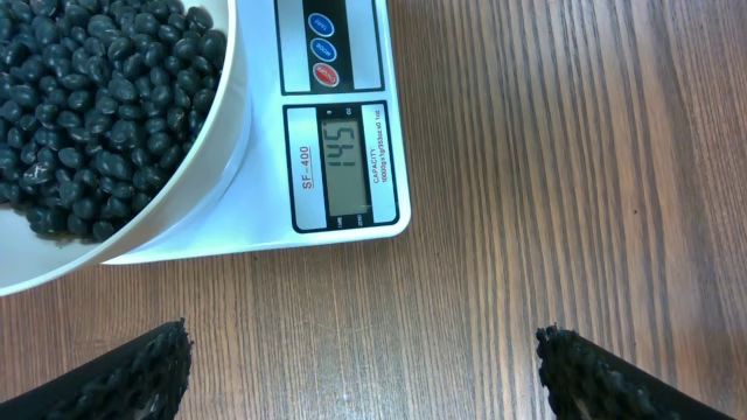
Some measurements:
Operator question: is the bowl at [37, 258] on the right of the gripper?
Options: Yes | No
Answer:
No
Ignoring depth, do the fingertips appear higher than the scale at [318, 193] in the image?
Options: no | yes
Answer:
no
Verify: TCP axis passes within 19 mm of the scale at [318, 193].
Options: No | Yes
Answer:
No
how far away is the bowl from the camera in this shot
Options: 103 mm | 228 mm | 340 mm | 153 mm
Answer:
153 mm
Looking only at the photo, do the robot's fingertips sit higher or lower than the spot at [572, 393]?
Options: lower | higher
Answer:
higher
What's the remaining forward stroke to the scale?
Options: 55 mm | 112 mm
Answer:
112 mm
